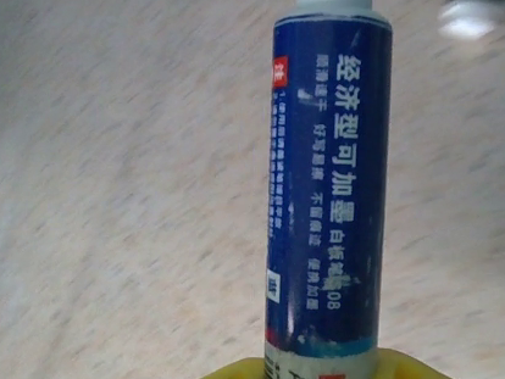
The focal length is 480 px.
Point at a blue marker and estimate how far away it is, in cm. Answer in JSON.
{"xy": [333, 43], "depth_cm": 6.8}
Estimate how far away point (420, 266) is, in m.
0.163
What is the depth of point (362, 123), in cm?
7.0
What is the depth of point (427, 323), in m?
0.162
